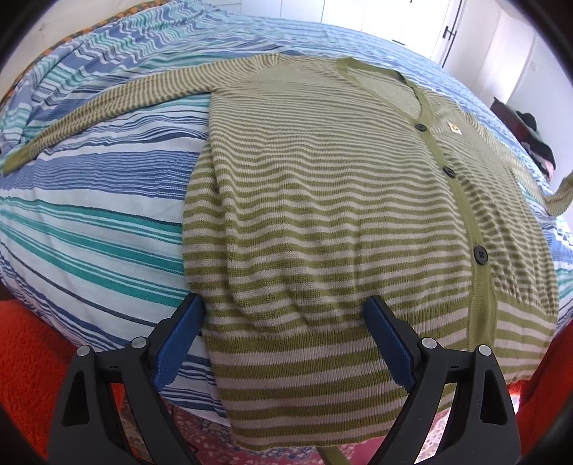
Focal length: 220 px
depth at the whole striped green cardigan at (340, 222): 11.5 cm
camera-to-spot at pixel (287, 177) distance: 12.7 cm
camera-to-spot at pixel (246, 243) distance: 10.2 cm
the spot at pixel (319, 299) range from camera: 9.6 cm
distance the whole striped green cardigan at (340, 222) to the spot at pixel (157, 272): 10.0 cm
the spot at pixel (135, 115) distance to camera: 17.8 cm
